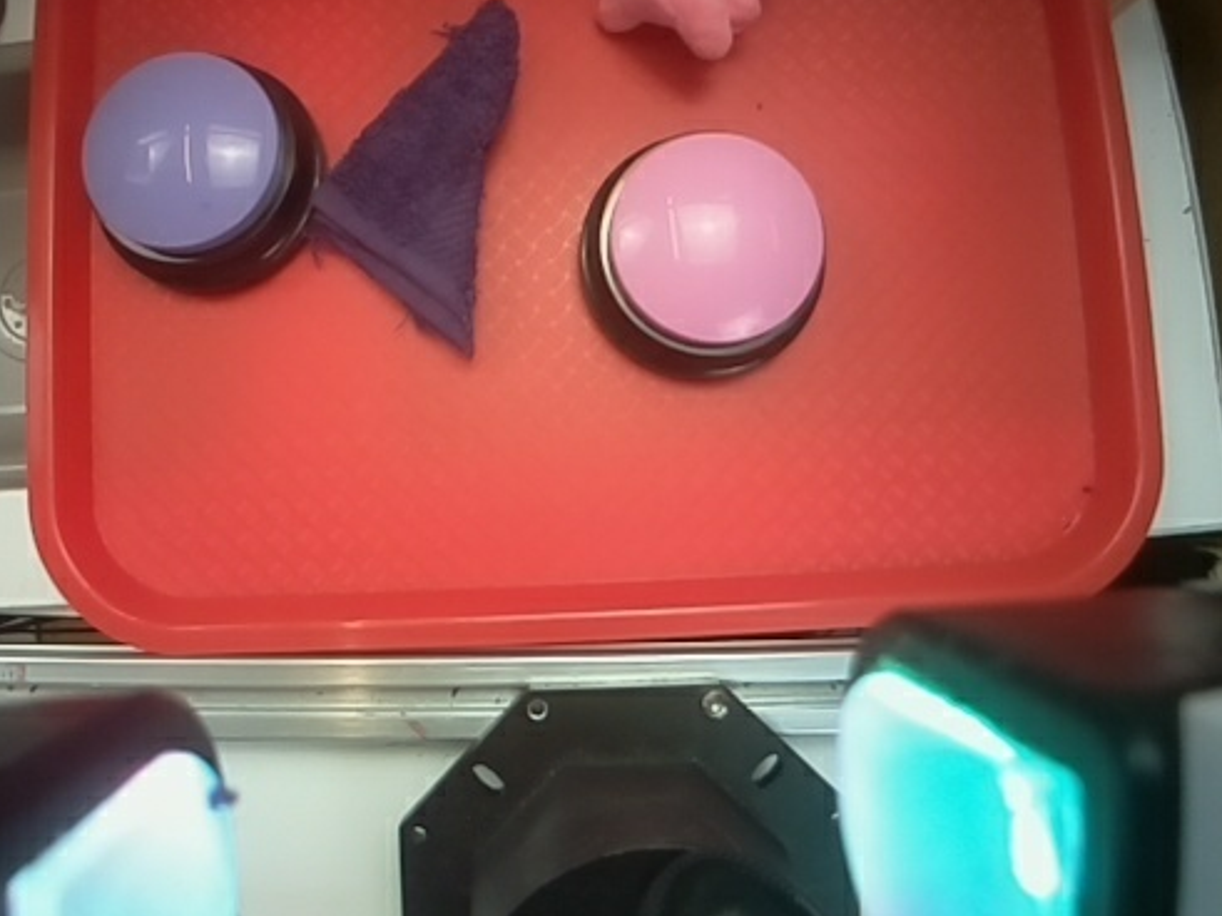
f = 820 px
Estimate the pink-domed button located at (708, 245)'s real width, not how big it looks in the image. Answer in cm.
Roughly 7.6 cm.
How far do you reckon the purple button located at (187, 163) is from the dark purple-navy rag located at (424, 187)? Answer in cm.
Roughly 8.2 cm.
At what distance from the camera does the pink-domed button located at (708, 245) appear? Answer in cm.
Roughly 27.3 cm.
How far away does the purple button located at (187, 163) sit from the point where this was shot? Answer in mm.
Roughly 279 mm.
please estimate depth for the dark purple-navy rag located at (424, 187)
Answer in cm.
Roughly 29.1 cm.
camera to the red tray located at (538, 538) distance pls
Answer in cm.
Roughly 29.8 cm.
